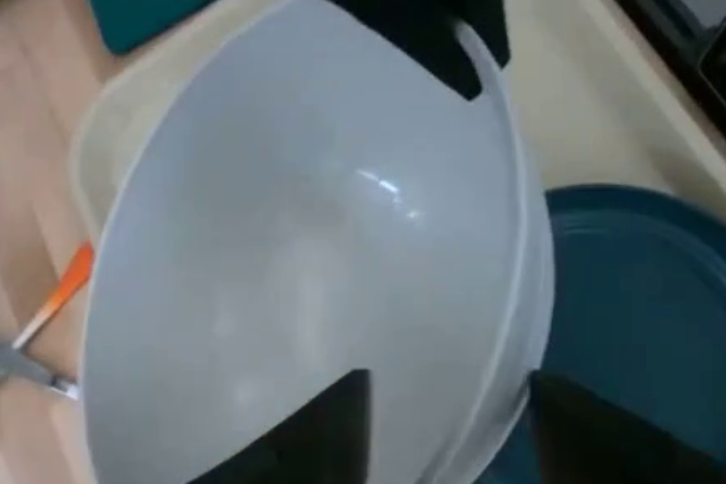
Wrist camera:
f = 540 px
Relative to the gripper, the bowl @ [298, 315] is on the left.
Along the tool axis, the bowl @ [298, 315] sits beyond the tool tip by 8.9 centimeters.
